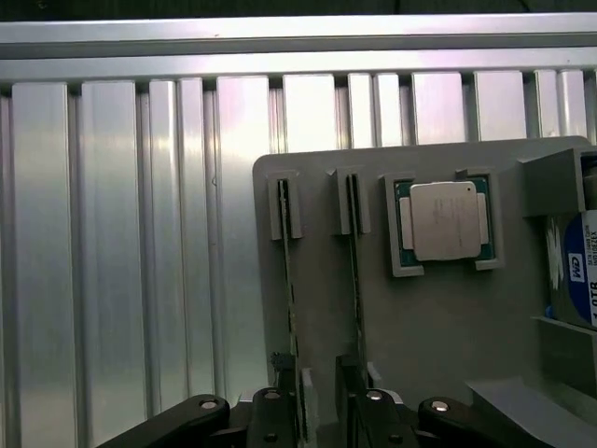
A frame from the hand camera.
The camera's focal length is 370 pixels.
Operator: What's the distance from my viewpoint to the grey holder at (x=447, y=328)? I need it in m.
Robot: approximately 0.213m
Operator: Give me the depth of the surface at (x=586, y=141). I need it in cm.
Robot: approximately 22.4cm
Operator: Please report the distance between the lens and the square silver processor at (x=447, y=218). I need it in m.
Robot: approximately 0.202m
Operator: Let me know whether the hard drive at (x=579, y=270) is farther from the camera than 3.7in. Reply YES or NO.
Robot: YES
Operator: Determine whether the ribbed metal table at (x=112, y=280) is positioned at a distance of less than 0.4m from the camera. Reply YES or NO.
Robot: YES
